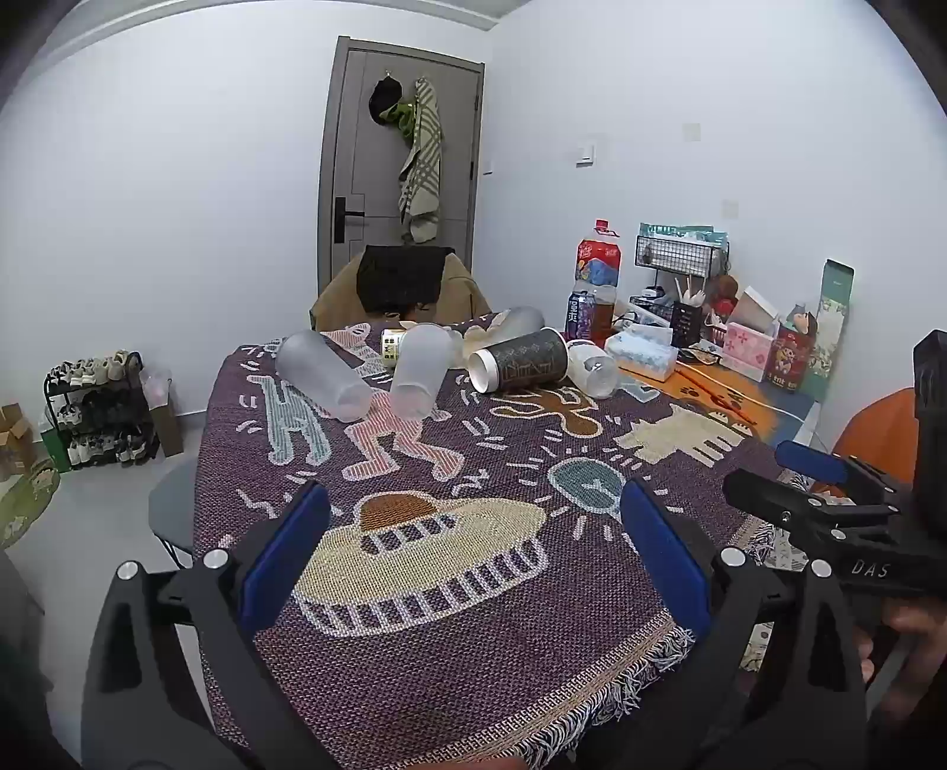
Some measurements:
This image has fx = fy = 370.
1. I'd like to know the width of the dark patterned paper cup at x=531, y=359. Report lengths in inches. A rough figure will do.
3 inches
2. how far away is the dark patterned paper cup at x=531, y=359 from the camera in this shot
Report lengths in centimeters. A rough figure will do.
52 centimeters
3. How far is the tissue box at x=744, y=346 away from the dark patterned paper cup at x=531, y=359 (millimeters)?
634 millimeters
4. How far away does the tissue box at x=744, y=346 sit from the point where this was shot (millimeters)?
726 millimeters
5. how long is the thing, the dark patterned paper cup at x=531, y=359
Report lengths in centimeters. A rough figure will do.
15 centimeters
